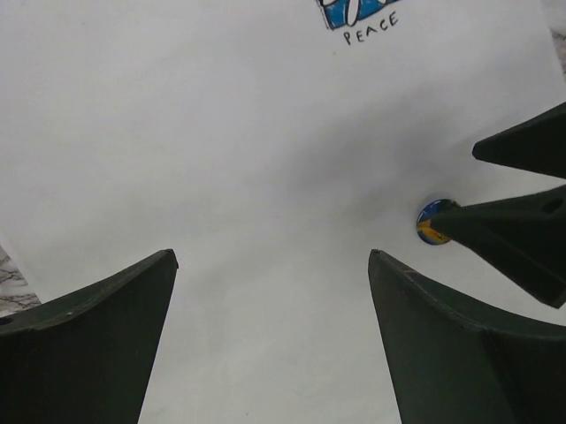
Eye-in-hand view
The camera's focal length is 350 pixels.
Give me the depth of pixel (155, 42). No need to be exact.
The depth is 26 cm.
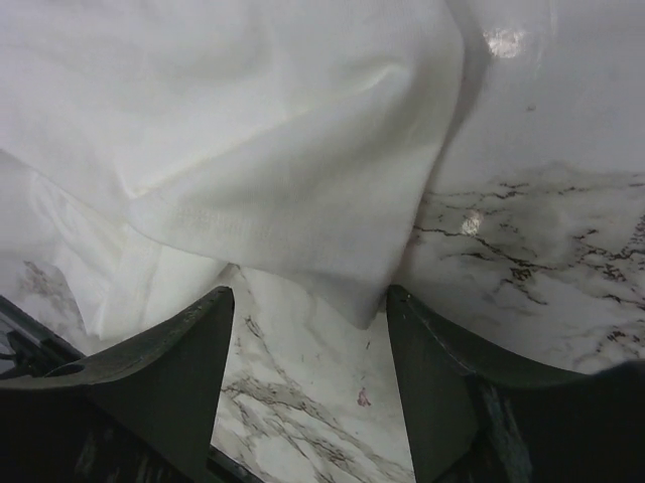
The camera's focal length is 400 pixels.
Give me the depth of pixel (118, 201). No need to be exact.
The depth is 21 cm.
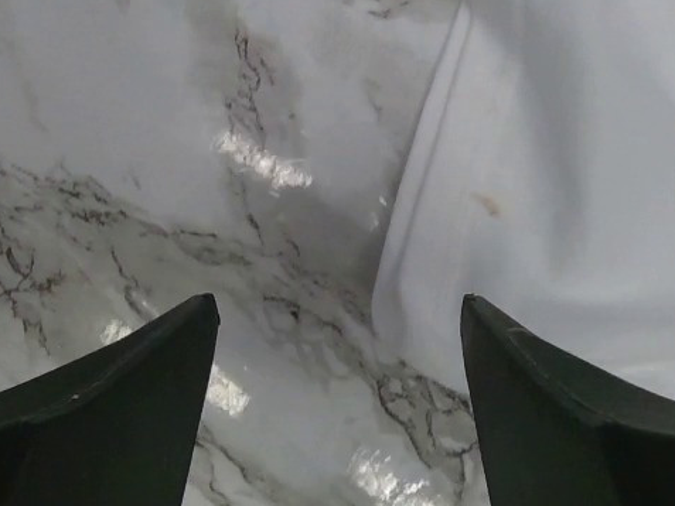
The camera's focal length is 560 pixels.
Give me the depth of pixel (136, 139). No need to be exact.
The depth is 19 cm.
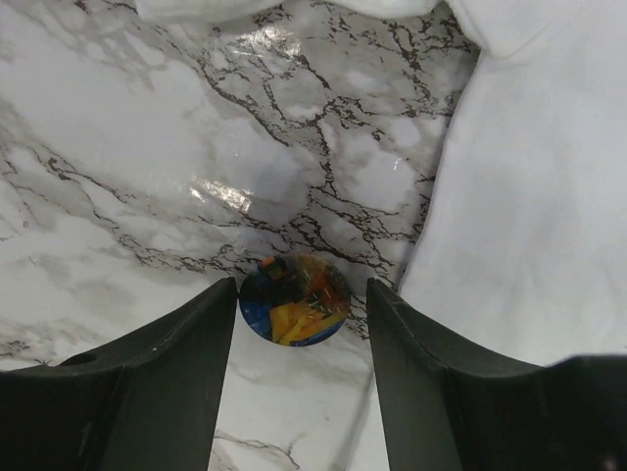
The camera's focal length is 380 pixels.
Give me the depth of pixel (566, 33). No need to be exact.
The depth is 11 cm.
